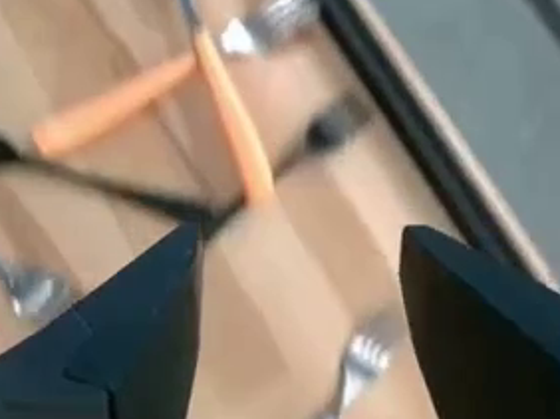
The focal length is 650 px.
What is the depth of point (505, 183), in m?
1.44
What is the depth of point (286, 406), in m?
0.36
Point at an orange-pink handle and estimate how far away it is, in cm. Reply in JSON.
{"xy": [94, 116], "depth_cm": 37.2}
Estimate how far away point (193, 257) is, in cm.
9.3
